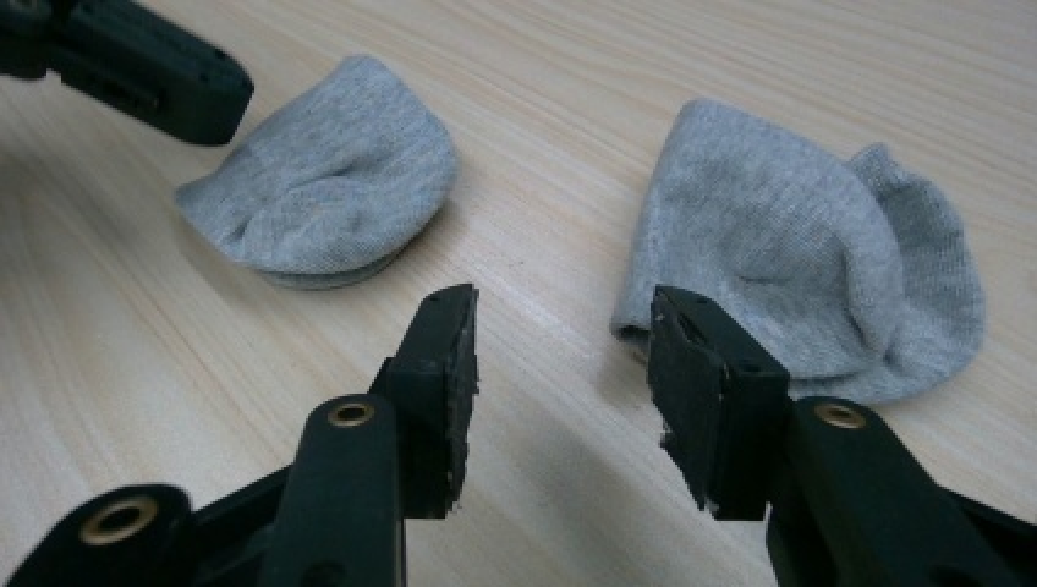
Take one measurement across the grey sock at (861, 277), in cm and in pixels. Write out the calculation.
Real size: about 8.7 cm
Edges: (640, 216), (982, 311)
Size in pixels = sqrt((982 - 640)^2 + (311 - 216)^2) = 355 px
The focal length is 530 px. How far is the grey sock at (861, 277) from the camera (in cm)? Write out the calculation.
Depth = focal length * real size / size in pixels = 530 * 8.7 / 355 = 13.0 cm
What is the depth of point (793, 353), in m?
0.13
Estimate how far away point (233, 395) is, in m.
0.14
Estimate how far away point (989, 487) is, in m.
0.12
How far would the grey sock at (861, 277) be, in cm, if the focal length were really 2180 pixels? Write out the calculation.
Depth = focal length * real size / size in pixels = 2180 * 8.7 / 355 = 53.4 cm
